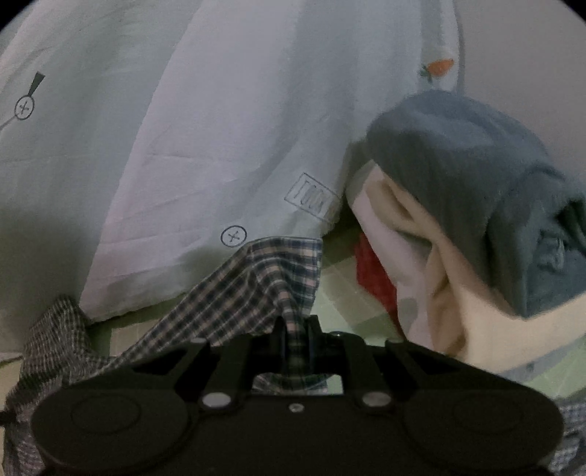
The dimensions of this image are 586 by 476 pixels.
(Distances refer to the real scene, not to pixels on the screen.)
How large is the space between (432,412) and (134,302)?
36.1 cm

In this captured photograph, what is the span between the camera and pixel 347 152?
0.303 m

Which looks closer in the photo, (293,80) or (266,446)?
(266,446)

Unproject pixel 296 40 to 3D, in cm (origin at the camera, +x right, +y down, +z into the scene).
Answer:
(-0.2, -20.5, 20.5)

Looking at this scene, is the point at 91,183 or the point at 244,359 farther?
the point at 91,183

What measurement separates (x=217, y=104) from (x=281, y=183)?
111mm

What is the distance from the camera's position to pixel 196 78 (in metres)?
0.203

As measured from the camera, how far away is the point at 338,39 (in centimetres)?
21.5

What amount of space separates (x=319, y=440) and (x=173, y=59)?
0.283m

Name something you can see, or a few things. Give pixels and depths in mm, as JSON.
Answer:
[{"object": "light blue quilt", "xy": [201, 127], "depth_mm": 230}]

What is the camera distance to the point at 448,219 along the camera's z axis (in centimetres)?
15.3

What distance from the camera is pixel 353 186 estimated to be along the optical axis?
0.334 metres

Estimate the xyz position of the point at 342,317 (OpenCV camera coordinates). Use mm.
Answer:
(51, 75, 311)

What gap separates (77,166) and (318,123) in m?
0.262

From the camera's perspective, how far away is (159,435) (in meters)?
0.039

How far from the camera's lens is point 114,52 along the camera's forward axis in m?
0.158

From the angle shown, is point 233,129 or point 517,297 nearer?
point 517,297

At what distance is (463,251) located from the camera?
14.4 centimetres
